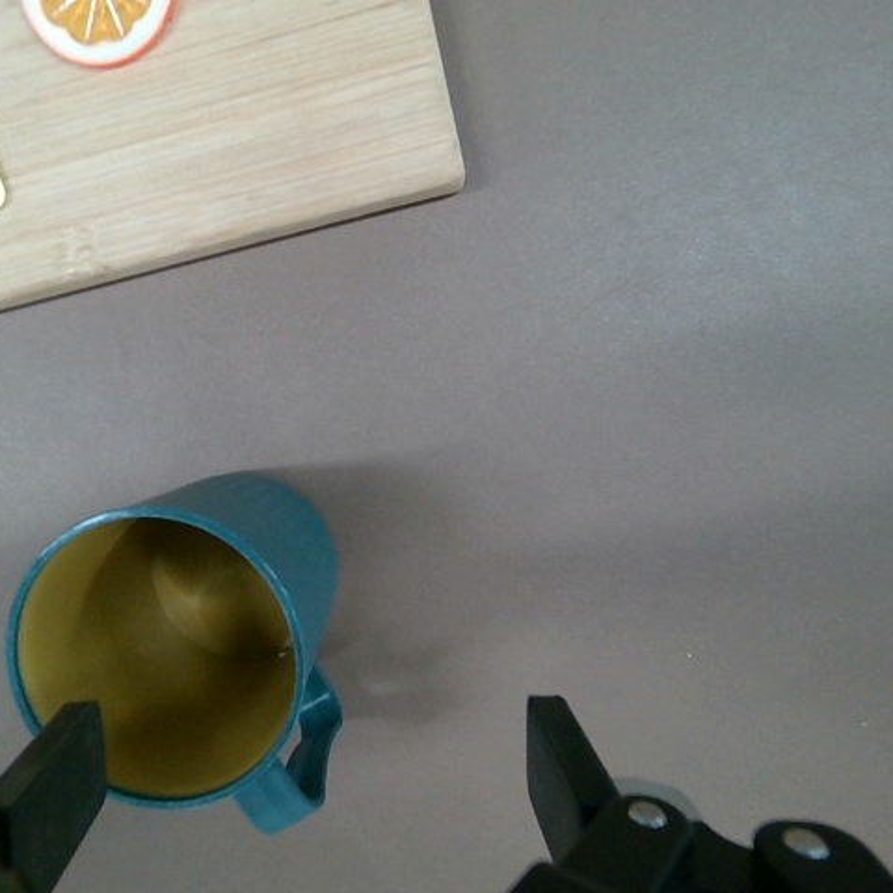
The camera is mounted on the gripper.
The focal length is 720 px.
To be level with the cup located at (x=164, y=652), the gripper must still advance 9.6 cm.
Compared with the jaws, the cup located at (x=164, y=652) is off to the left.
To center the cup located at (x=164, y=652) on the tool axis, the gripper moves 6.1 cm left and 2.5 cm down.
